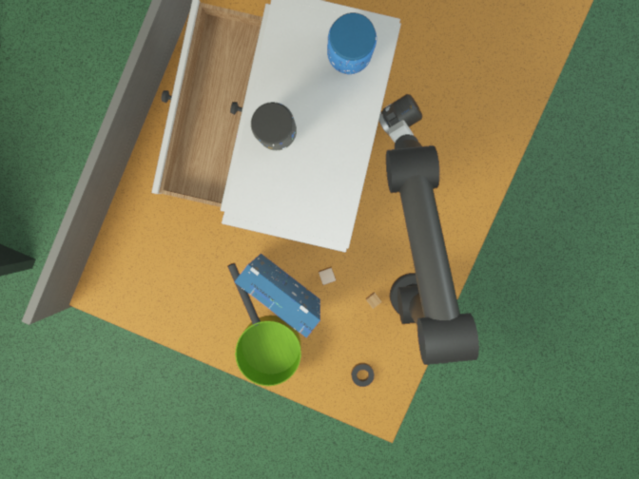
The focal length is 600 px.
how far away is the jar seen at 402,111 from pixel 264,264
Report lengths in m.
=> 0.51
how far away is pixel 220,385 from the pot seen at 265,345
Report lengths in m.
=> 0.82
how far away is pixel 286,9 from pixel 396,279
Report lengths in m.
=> 0.76
how far away is pixel 264,400 from pixel 615,196
Report lengths in m.
=> 1.58
Can you see whether the pot seen at 265,345 or pixel 264,400 is farther from the camera?
=> pixel 264,400
Check which of pixel 396,279 and pixel 590,39 is farther from the camera.
=> pixel 590,39
